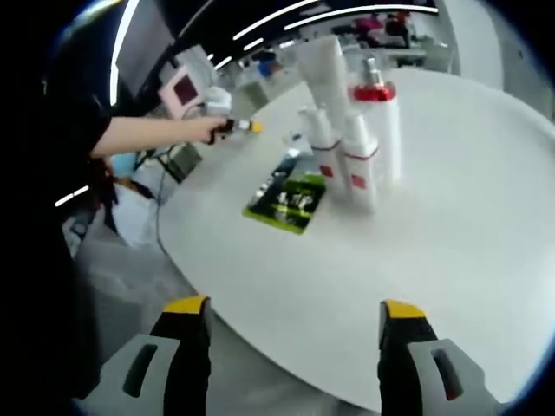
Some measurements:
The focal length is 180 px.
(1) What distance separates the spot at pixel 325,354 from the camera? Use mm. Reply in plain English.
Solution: From the viewpoint of this photo, the spot at pixel 325,354 is 128 mm away.
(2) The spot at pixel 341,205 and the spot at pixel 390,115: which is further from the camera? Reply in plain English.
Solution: Given the spot at pixel 341,205 and the spot at pixel 390,115, the farther one from the lens is the spot at pixel 341,205.
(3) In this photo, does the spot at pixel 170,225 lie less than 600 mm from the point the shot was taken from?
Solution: Yep
